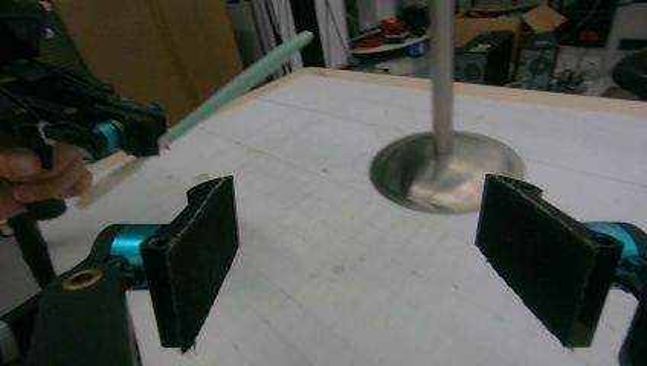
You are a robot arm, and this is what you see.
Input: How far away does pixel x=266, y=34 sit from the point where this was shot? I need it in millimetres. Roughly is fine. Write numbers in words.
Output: Two thousand one hundred seventy millimetres
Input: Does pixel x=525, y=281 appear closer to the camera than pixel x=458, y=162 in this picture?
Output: Yes
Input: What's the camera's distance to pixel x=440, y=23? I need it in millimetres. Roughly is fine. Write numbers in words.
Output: Two hundred sixty-three millimetres
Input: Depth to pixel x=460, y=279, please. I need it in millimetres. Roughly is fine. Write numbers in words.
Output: Two hundred twenty-seven millimetres
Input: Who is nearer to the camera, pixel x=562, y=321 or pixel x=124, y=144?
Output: Pixel x=562, y=321
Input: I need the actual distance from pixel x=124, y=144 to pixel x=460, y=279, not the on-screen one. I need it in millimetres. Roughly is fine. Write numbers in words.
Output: Two hundred thirty-one millimetres
